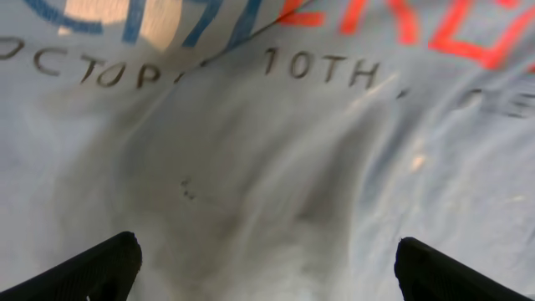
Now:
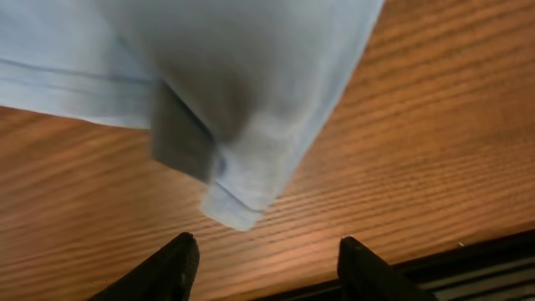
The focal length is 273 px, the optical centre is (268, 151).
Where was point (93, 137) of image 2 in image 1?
out of view
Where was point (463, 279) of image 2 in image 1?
out of view
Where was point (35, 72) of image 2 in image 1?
out of view
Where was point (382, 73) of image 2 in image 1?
out of view
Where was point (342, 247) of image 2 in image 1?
on the gripper
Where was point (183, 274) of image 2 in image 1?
on the gripper
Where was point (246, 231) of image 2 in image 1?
out of view
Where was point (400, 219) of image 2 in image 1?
out of view
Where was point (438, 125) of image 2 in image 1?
out of view
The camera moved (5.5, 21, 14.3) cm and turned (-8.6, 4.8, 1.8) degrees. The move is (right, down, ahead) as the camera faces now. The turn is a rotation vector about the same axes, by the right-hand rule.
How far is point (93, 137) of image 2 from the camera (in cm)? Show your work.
Same point in image 1: out of view, so can't triangulate
Depth ≈ 12.4 cm
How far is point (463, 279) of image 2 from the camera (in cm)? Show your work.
Same point in image 1: out of view, so can't triangulate
Depth ≈ 20.8 cm
